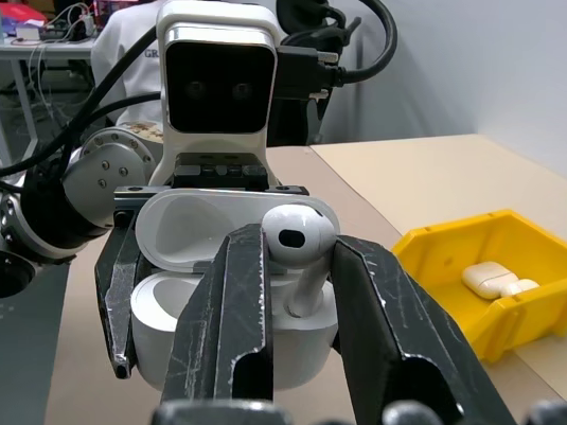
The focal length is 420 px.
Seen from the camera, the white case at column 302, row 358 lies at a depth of 11.1 centimeters.
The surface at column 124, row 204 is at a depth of 14.3 centimeters.
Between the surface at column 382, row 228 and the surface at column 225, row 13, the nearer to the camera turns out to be the surface at column 225, row 13.
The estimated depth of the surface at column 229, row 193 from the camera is 12.2 centimeters.
